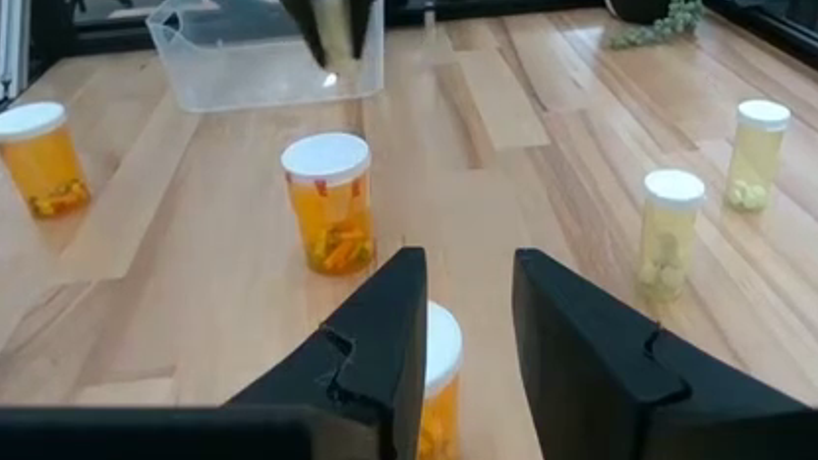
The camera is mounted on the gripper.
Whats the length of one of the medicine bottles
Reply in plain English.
About 3.0 in, I think.
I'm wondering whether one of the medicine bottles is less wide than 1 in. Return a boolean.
False
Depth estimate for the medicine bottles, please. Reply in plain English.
It's 12.6 in away.
